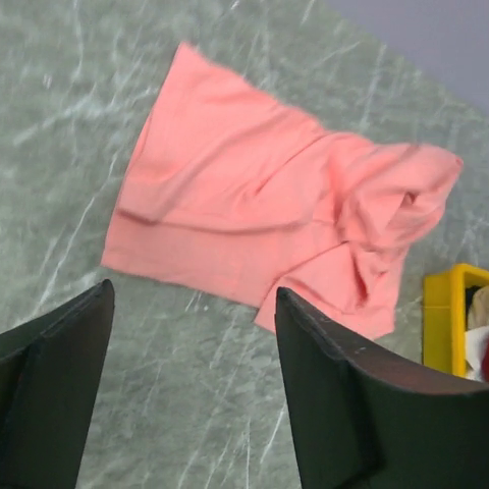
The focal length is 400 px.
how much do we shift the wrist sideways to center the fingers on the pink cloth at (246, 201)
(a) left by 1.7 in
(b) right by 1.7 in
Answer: b
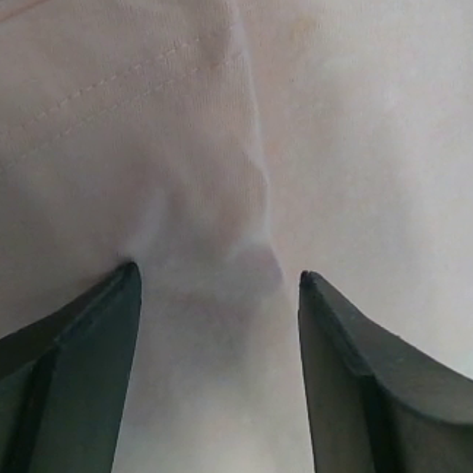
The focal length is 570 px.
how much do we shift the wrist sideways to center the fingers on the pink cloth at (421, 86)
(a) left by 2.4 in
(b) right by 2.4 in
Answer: b
